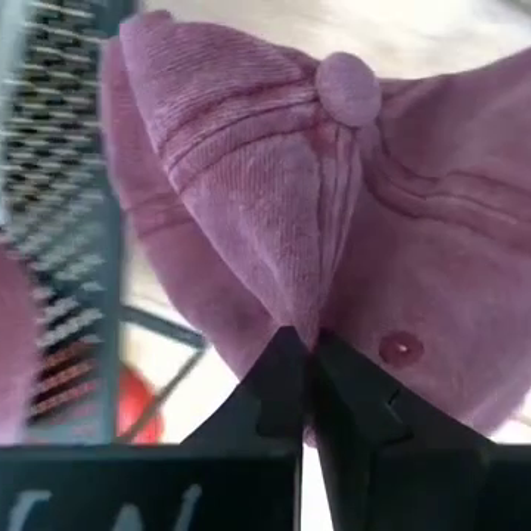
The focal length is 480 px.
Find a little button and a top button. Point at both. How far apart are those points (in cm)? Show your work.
Little button: at (400, 345), depth ≈ 11.1 cm
Top button: at (347, 83), depth ≈ 11.6 cm
Offset in the image plane ≈ 6.4 cm
Depth offset = 11.6 − 11.1 = 0.5 cm
Total distance = √(offset in the image plane² + depth offset²) = √(6.4² + 0.5²) = 6.4 cm
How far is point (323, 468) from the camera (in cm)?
8.8
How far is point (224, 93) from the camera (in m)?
0.110
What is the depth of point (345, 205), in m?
0.114
